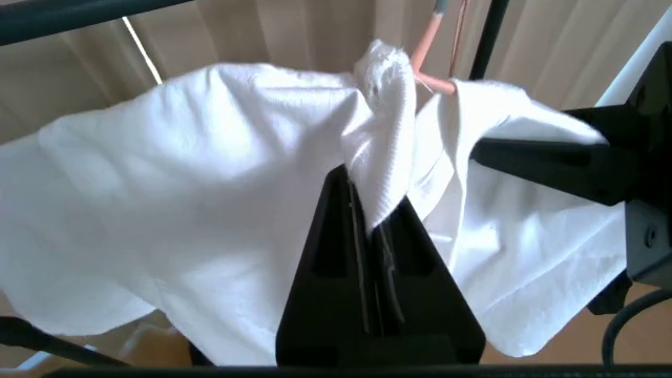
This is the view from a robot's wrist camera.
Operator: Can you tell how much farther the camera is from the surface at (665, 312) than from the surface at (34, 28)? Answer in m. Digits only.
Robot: 0.845
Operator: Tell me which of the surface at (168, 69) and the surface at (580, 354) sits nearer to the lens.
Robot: surface at (168, 69)
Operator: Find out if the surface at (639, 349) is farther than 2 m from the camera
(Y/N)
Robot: N
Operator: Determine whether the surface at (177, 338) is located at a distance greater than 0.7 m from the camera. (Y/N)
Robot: Y
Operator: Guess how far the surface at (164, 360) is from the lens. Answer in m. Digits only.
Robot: 1.178
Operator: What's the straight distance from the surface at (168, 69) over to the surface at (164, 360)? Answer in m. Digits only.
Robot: 1.041
